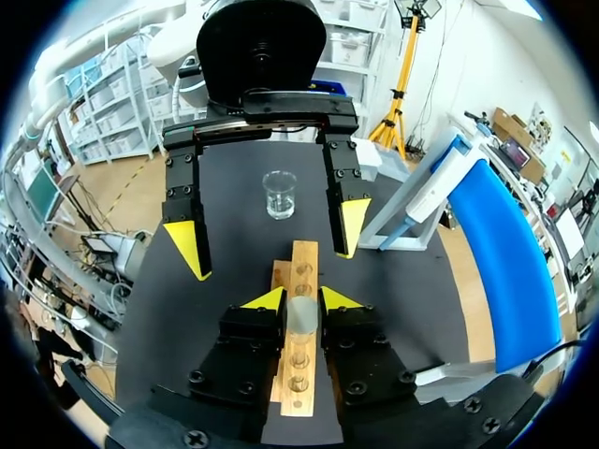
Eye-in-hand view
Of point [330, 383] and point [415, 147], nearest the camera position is point [330, 383].
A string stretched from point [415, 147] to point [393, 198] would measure 243.1 cm.
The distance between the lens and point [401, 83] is 121.7 cm.
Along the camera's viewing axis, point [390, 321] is 28.4 cm out.
